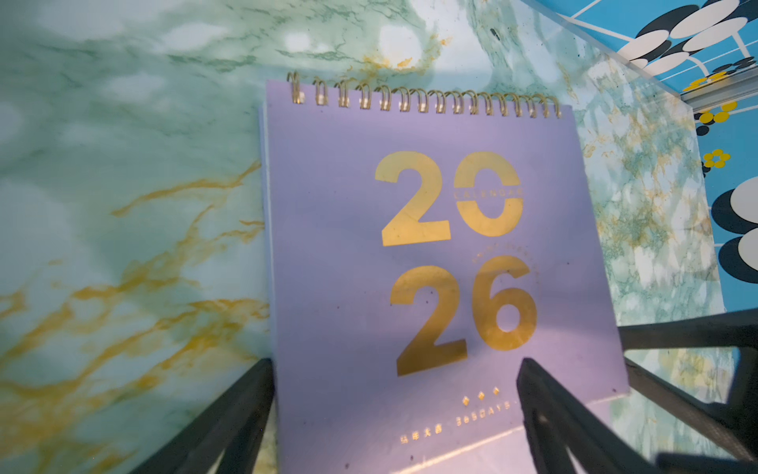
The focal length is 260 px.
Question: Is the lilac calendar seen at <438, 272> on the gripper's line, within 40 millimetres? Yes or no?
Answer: yes

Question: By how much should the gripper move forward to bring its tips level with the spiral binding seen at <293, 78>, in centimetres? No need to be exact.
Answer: 6 centimetres

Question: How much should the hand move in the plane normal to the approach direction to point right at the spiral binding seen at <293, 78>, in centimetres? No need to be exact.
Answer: left by 4 centimetres, up by 9 centimetres

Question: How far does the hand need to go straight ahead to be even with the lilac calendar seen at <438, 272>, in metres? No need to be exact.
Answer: 0.03 metres

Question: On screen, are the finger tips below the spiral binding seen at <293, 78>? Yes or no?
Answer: yes

